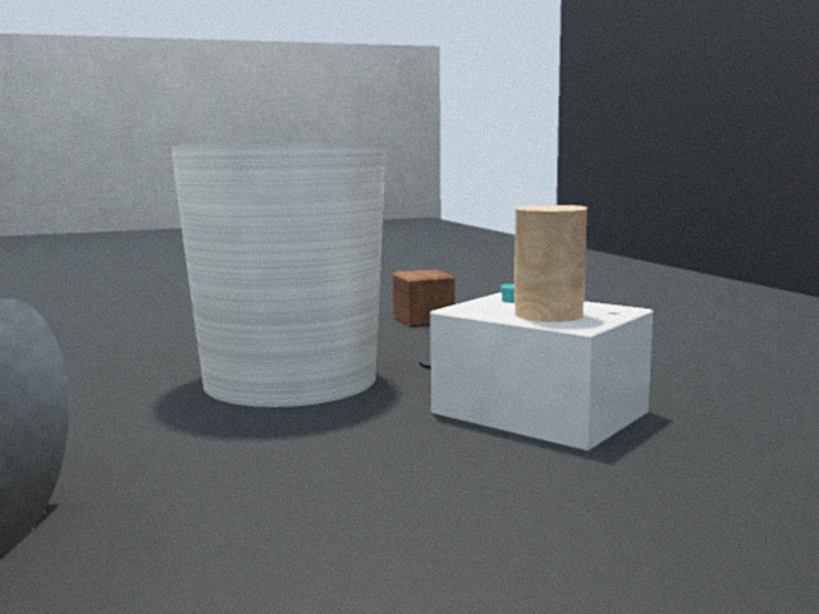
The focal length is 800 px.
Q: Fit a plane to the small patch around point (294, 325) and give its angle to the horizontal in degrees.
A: 86 degrees
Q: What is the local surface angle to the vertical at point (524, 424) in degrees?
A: 0 degrees
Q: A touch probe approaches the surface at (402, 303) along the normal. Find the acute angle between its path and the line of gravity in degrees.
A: 90 degrees
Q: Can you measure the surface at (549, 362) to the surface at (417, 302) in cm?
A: 19 cm
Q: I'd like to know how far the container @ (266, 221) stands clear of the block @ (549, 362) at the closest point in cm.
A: 4 cm
